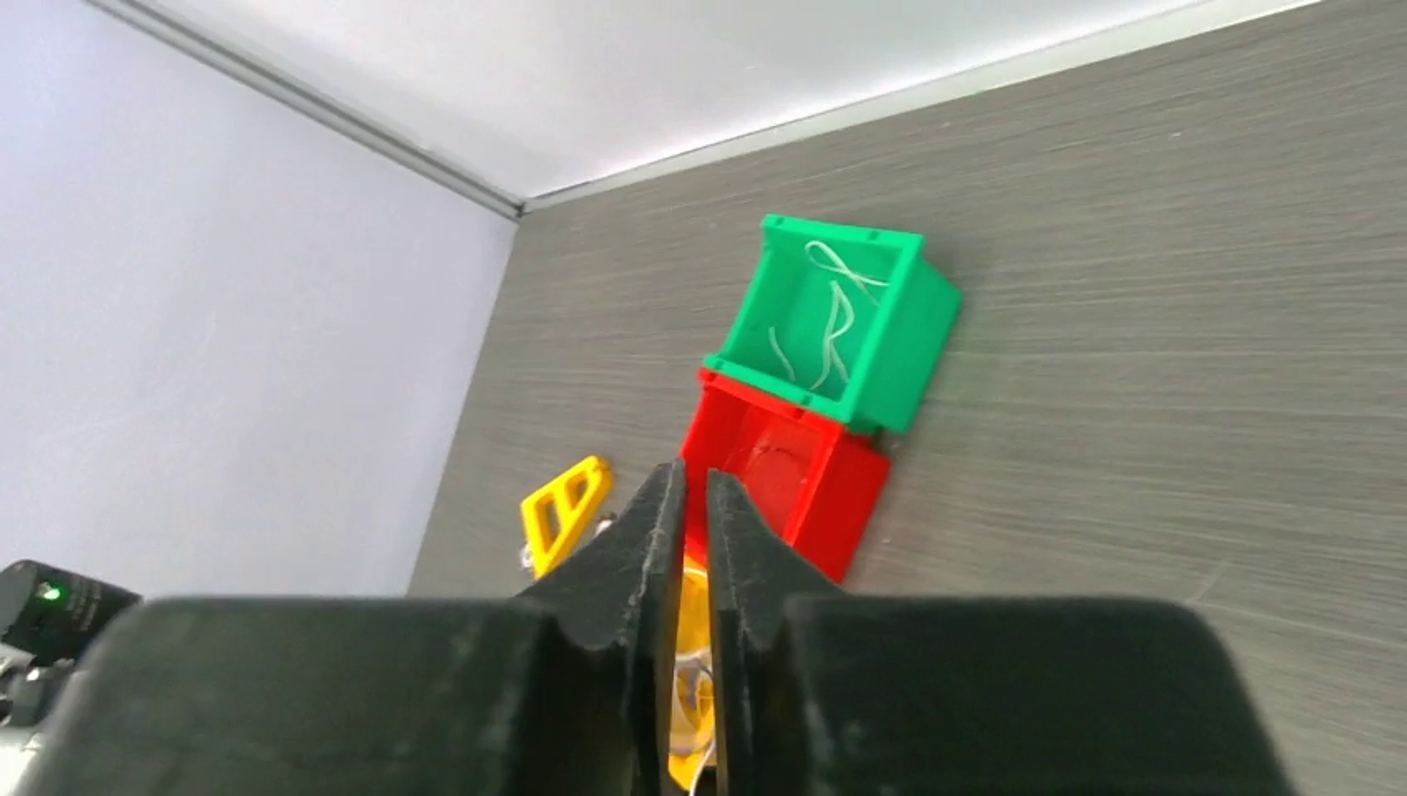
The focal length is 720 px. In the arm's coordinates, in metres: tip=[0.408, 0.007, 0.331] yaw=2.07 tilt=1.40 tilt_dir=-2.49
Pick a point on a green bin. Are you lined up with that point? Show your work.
Green bin: pixel (910, 315)
Spot straight below the gripper: (1127, 639)
Gap right in the picture ≈ -0.064 m
Gap up in the picture ≈ 0.194 m
Picture right, in the arm's axes = (cos(yaw), sin(yaw)) = (cos(2.07), sin(2.07)) = (-0.479, 0.878)
Picture up, in the arm's axes = (-sin(yaw), cos(yaw)) = (-0.878, -0.479)
Move = gap right × picture right + gap up × picture up = -0.064 × (-0.479, 0.878) + 0.194 × (-0.878, -0.479) = (-0.140, -0.149) m
New position = tip + move = (0.408, 0.007) + (-0.140, -0.149) = (0.268, -0.142) m
Length of the move = √((-0.140)² + (-0.149)²) = 0.204 m
Lined up (within 0.02 m)? 0.204 ≥ 0.02, so no
